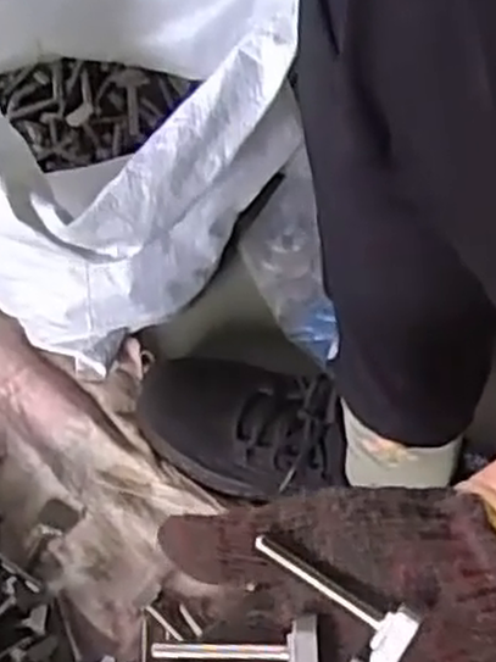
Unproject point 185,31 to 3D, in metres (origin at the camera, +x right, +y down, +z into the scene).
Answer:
(-0.042, -0.191, 0.615)

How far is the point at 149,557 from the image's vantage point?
2.004 feet

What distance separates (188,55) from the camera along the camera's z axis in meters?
0.629

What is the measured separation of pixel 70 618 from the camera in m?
0.580

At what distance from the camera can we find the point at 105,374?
672 millimetres

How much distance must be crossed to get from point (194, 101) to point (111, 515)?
0.277 metres

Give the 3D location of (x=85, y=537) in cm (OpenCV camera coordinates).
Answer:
(-10.9, 13.8, 61.3)

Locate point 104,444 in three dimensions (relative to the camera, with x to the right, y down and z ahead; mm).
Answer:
(-101, 80, 646)

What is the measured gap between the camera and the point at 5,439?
25.41 inches

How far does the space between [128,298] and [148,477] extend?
12.7 cm

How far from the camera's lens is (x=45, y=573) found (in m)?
0.597

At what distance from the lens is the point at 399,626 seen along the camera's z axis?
30.5cm

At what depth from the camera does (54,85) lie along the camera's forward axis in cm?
72.0

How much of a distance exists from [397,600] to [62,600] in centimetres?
33.2

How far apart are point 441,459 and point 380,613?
253 millimetres

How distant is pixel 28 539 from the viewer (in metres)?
0.608
